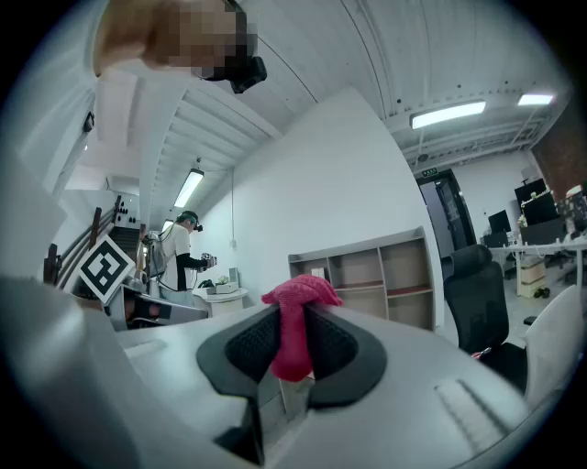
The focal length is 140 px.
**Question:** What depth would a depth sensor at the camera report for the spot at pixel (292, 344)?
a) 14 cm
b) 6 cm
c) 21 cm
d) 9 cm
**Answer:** d

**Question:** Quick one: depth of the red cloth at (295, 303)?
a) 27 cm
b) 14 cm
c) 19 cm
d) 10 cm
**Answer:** d

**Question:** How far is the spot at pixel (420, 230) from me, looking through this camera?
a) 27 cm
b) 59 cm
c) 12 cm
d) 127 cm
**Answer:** b

